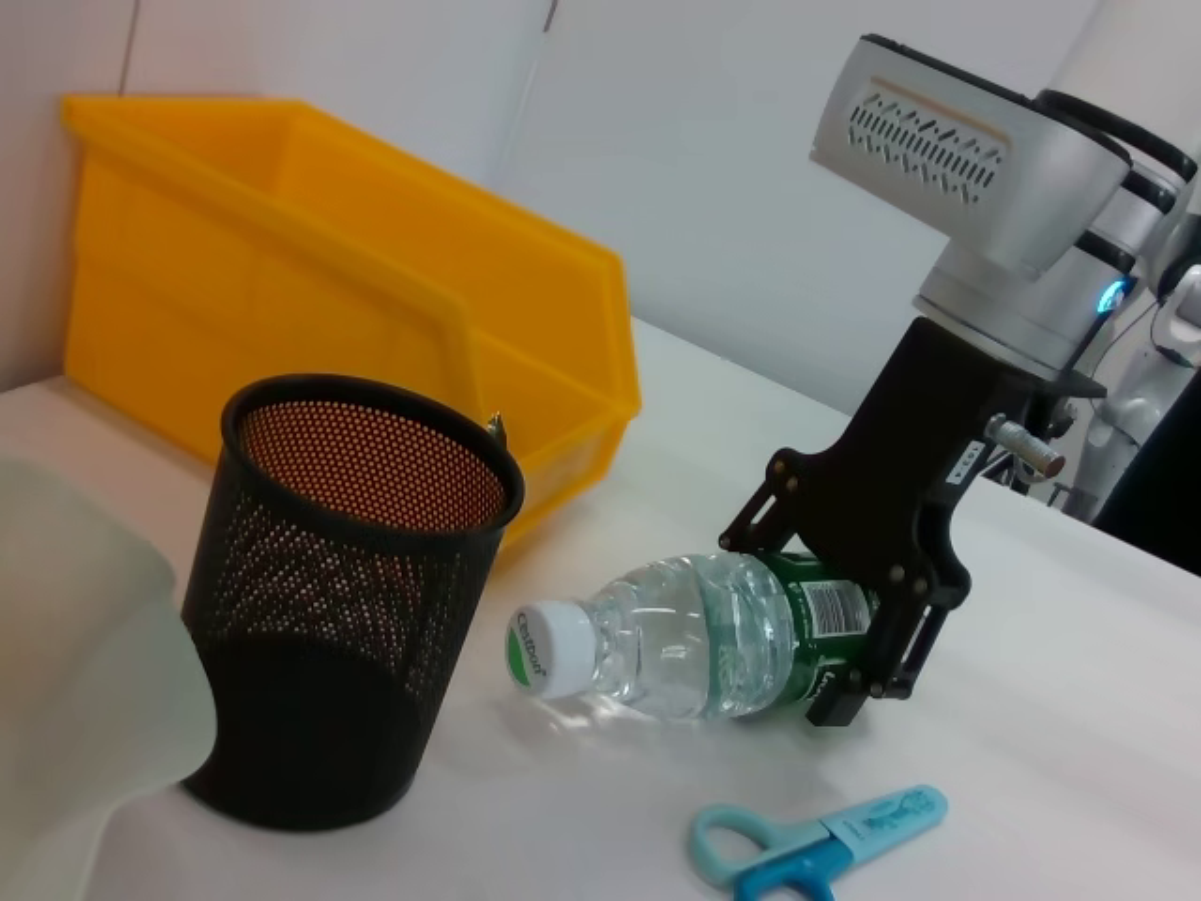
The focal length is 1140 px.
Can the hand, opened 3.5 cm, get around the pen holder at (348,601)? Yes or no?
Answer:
no
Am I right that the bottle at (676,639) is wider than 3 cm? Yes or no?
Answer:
yes
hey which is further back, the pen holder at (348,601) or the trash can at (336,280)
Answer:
the trash can
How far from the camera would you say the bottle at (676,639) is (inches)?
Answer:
15.7 in
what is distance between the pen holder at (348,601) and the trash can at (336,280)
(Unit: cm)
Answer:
15.6 cm
